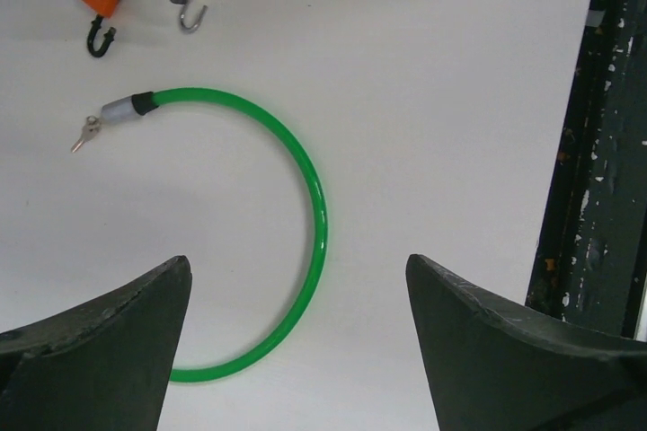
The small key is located 37.1 cm from the end effector's fingertips.
